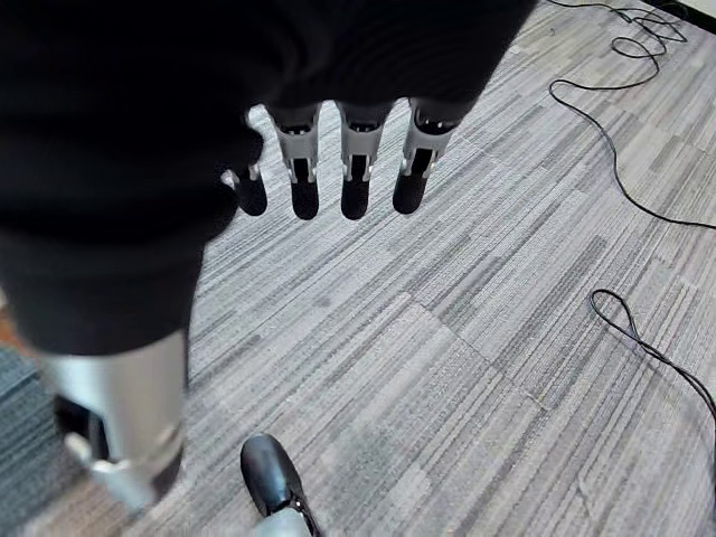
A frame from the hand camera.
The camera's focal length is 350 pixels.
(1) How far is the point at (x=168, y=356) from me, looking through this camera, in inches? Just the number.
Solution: 5.8
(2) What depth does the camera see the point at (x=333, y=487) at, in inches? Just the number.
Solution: 19.9
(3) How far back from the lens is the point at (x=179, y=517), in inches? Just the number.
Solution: 18.8
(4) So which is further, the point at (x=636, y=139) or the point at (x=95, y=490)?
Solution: point at (x=636, y=139)
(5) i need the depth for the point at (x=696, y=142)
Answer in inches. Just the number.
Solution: 37.5
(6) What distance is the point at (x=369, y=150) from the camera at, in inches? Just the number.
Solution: 5.8
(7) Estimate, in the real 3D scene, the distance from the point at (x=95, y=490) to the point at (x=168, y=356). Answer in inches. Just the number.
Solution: 19.7
